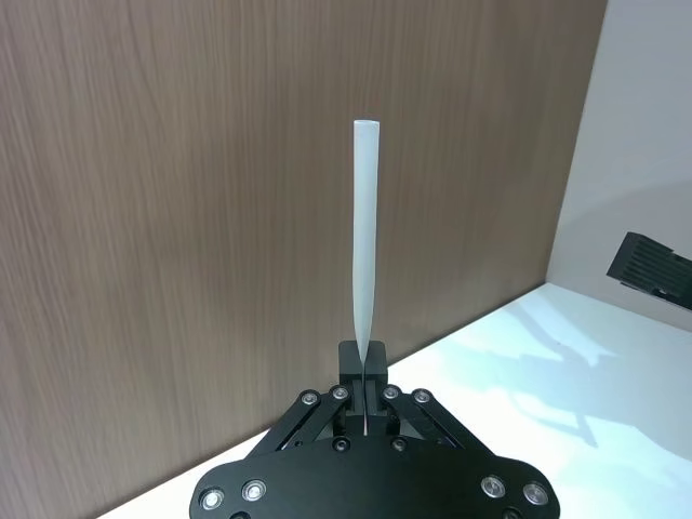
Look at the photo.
depth from camera for the straw at column 364, row 233
A) 0.076 m
B) 0.153 m
-> B
Guess how far the wooden wall at column 194, row 194 is from the lens.
A) 0.087 m
B) 0.306 m
C) 0.046 m
D) 0.163 m
-> B
Who's farther from the camera here, point column 480, row 411 or point column 383, row 34?
A) point column 480, row 411
B) point column 383, row 34
-> A
Tell me the distance from the viewpoint to point column 301, row 410.
A) 0.283 m
B) 0.153 m
-> B
Straight-line distance, the wooden wall at column 194, row 194 to the straw at column 364, row 233?
A) 1.530 m
B) 0.196 m
C) 0.771 m
D) 0.388 m
-> B
